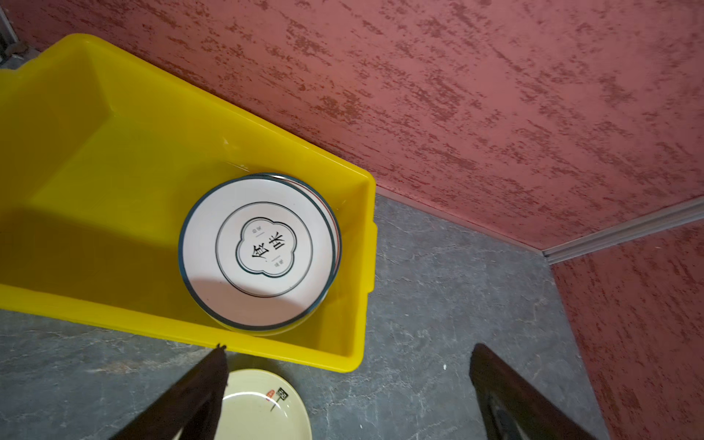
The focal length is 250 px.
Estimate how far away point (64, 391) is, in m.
0.216
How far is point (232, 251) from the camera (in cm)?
29.5
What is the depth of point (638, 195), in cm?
52.7
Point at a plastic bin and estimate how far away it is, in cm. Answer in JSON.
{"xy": [114, 114], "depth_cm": 31.9}
